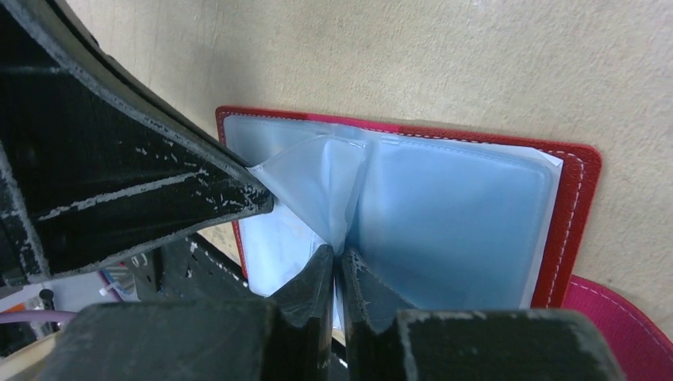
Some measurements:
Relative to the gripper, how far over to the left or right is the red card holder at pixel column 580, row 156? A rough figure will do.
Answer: right: 7cm
